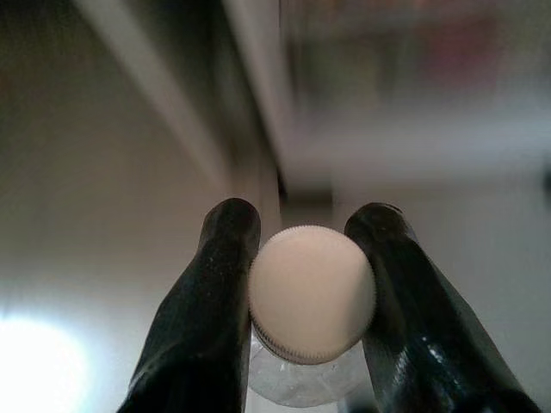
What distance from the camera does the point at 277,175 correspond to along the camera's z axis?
788 millimetres

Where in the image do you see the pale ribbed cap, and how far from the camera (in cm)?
(312, 292), 7.2 cm

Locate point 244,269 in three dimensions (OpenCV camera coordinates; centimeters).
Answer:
(-0.7, 1.3, 7.1)

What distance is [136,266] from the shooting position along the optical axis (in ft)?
2.517

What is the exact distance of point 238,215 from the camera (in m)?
0.085

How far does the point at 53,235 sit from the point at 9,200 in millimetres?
170

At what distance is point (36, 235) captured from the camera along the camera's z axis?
81.8 cm

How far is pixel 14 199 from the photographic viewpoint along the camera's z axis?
0.856m

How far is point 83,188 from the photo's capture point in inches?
32.90

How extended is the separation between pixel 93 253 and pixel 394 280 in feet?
2.798

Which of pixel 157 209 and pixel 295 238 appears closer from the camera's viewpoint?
pixel 295 238

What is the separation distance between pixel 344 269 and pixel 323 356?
0.059 ft

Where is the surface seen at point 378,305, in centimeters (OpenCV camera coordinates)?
(2.0, 2.1, 7.0)

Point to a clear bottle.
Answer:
(297, 387)

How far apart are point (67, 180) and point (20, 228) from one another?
0.515ft

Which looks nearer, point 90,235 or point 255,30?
point 255,30

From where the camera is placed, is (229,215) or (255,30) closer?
(229,215)

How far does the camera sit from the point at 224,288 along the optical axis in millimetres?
63

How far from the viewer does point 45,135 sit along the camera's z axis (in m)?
0.906
